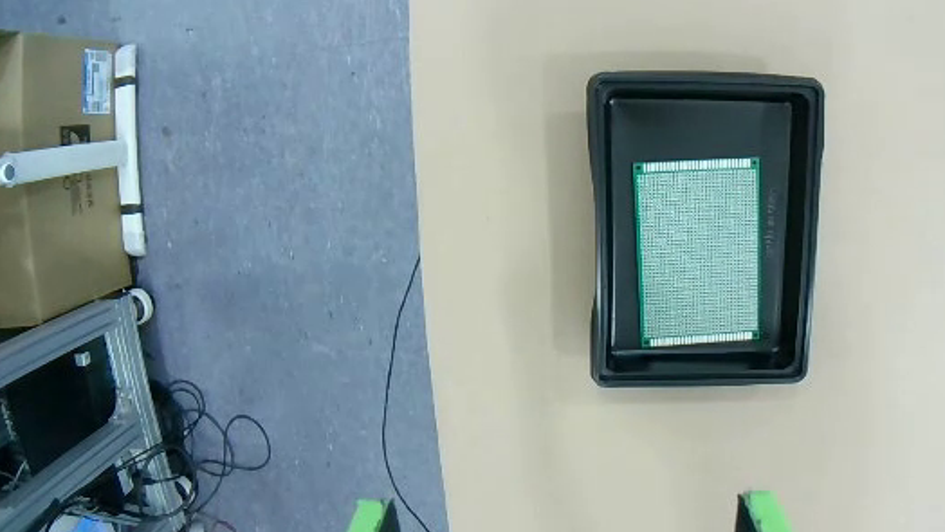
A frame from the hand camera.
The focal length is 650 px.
1. Distance from the cardboard box seen at (56, 179) to the shallow black tray seen at (614, 231)?
A. 23.4 inches
B. 49.3 inches
B
2. The shallow black tray, length end to end?
A. 2.9 inches
B. 11.9 inches
C. 4.7 inches
D. 7.5 inches
D
